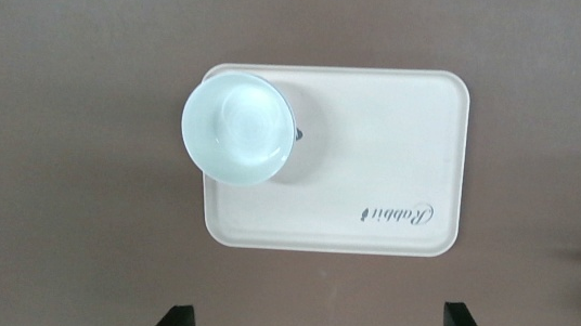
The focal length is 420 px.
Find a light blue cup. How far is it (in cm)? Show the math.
Location: (237, 120)
Opposite edges: (197, 87), (279, 169)
Size in pixels = √((279 − 197)² + (169 − 87)²) = 116 px
Actual size ≈ 12.1 cm
Depth = focal length × actual size ÷ size in pixels = 420 × 12.1 ÷ 116 = 43.8 cm
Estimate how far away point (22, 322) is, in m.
0.566
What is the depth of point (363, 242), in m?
0.516
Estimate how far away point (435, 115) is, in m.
0.481
